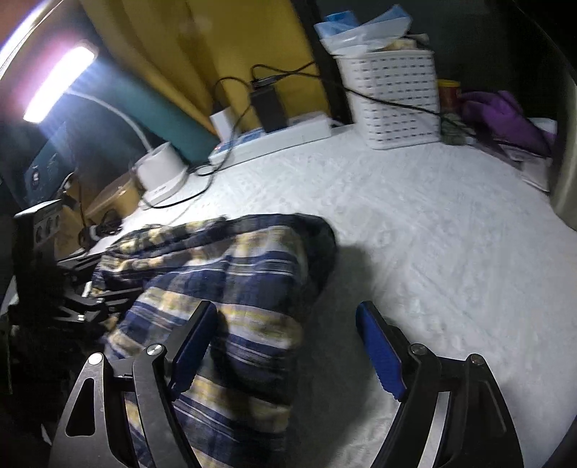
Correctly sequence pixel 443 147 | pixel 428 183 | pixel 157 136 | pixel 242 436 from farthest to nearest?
pixel 157 136
pixel 443 147
pixel 428 183
pixel 242 436

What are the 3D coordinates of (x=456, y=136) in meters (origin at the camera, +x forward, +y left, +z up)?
(0.175, -0.197, 0.128)

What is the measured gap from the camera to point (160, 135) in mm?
311

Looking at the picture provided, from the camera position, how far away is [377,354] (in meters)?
0.083

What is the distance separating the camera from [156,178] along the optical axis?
0.348 metres

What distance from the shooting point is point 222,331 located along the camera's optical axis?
0.096 meters

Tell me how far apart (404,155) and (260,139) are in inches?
7.72

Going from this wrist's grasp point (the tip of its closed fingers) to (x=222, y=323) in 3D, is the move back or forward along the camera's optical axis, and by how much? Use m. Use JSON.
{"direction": "back", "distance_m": 0.030}

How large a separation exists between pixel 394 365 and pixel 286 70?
0.343 metres

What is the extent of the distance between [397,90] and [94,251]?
0.549 meters

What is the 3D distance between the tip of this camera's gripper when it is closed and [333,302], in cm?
2.9

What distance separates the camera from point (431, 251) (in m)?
0.127

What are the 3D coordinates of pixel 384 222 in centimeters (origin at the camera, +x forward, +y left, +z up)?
(15.7, -7.5, 1.9)

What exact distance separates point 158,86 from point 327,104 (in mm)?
262

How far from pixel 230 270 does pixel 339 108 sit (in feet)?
0.981

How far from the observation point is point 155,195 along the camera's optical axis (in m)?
0.339

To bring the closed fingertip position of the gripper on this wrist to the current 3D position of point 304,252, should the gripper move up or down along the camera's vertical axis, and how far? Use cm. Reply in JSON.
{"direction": "up", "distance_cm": 3.4}

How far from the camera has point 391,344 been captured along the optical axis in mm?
73

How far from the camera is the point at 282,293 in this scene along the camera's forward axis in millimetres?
95

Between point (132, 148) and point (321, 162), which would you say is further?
point (132, 148)

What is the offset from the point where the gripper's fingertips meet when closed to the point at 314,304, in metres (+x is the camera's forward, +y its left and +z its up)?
(0.006, -0.017, 0.001)

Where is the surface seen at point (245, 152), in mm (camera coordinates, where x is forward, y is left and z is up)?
(306, 59, 142)

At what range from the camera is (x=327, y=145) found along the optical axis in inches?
10.45

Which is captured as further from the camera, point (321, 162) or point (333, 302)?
point (321, 162)

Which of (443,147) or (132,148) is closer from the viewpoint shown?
(443,147)

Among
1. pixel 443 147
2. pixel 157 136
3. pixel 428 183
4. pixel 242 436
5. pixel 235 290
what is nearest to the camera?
pixel 242 436

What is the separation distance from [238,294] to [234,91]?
326 millimetres
